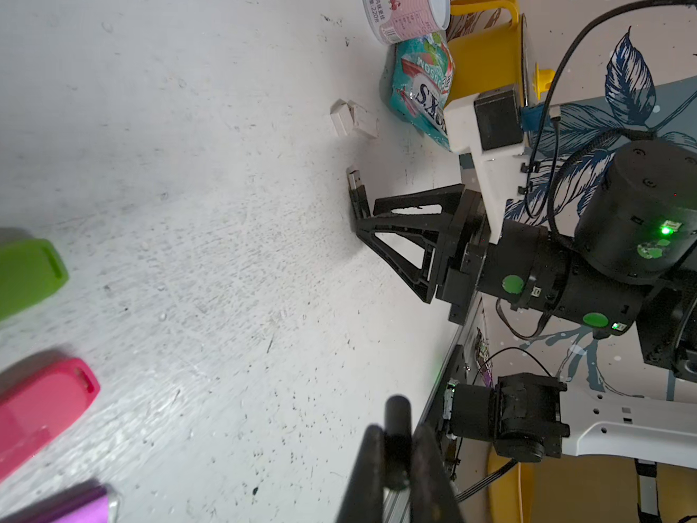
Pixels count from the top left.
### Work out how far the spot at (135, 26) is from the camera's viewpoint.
About 15.3 centimeters.

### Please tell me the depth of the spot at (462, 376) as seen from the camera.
About 55.1 centimeters.

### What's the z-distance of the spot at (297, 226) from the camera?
About 23.8 centimeters.

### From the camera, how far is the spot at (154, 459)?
About 16.3 centimeters.

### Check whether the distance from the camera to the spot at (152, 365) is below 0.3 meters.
Yep.

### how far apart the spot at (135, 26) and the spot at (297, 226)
About 12.1 centimeters.

